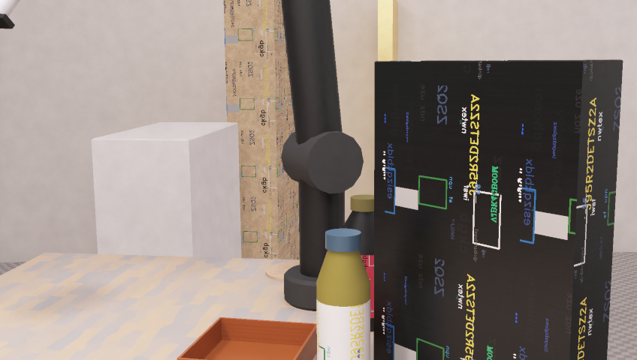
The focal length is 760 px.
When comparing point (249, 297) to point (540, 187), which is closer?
point (540, 187)

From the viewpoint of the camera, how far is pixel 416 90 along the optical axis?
61.6 centimetres

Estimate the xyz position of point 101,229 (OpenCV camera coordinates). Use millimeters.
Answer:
(-589, 136, 2065)

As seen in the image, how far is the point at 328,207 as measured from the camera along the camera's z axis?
0.86 meters

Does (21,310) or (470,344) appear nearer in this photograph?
(470,344)

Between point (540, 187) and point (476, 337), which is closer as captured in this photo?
point (540, 187)

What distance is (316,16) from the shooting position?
82.1 cm

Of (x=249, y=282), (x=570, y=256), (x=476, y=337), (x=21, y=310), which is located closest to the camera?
(x=570, y=256)

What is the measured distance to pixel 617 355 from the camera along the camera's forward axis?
2.70 m

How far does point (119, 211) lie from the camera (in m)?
2.05

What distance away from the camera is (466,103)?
22.76 inches

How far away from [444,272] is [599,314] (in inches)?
4.83

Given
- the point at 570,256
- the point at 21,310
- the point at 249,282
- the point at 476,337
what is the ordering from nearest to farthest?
the point at 570,256 → the point at 476,337 → the point at 21,310 → the point at 249,282

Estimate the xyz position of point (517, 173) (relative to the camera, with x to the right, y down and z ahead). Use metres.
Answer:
(0.144, -0.005, 0.548)

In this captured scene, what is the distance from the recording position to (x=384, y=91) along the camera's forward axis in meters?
0.65

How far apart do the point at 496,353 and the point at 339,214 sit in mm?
324

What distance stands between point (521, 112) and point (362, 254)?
0.956 feet

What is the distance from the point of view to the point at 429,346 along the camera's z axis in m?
0.64

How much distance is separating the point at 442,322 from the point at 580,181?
0.576ft

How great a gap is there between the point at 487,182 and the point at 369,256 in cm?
23.9

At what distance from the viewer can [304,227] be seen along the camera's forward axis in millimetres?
873

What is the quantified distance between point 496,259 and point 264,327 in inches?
10.96

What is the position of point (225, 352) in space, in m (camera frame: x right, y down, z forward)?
(-0.090, 0.168, 0.736)
